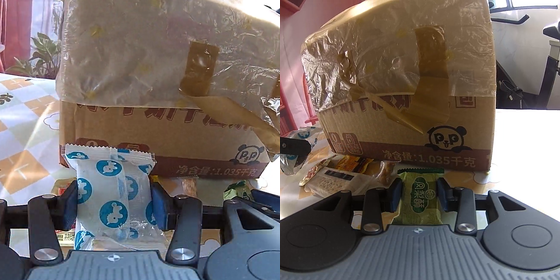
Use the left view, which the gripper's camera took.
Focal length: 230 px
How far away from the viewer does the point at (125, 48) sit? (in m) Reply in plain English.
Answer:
Roughly 0.179 m.
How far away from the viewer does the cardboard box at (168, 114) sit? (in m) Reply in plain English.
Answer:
Roughly 0.226 m.
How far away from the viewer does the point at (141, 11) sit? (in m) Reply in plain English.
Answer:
Roughly 0.160 m.
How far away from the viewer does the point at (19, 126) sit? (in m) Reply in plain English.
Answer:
Roughly 0.303 m.
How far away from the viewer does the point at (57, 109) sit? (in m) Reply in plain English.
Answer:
Roughly 0.355 m.
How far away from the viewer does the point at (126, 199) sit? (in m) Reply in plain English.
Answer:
Roughly 0.128 m.
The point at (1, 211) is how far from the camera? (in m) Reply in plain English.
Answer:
It's roughly 0.079 m from the lens.
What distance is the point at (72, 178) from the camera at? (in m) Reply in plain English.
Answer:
Close to 0.252 m.
